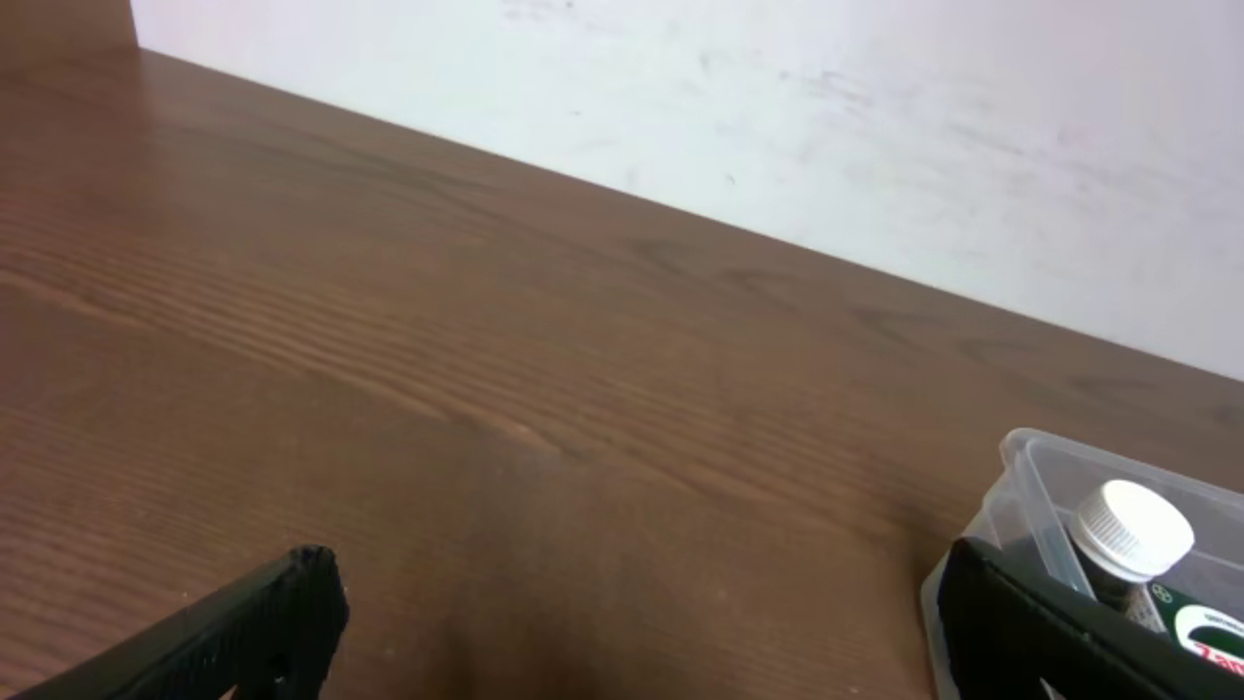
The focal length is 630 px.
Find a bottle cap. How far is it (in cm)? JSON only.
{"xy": [1134, 535], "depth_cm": 21.0}
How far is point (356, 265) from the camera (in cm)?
41.5
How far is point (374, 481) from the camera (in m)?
0.288
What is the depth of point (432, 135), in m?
0.605
